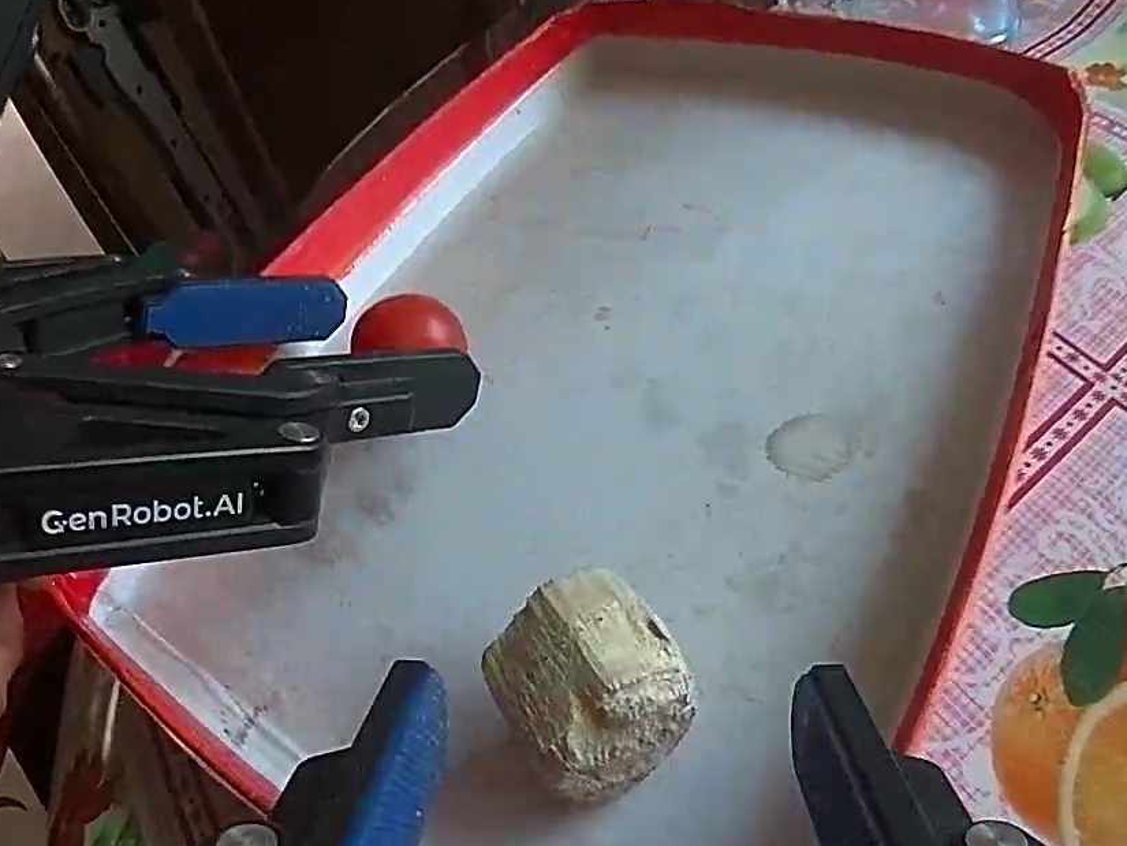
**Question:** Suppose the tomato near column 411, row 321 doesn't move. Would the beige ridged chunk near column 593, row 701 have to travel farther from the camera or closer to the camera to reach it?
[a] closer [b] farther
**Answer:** b

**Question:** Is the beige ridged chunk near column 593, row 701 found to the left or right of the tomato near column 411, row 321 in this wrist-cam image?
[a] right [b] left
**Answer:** a

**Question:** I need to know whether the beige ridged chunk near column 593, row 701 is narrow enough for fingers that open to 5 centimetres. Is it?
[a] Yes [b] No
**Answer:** a

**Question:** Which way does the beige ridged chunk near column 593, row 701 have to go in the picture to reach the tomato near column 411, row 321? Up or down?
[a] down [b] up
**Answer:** b

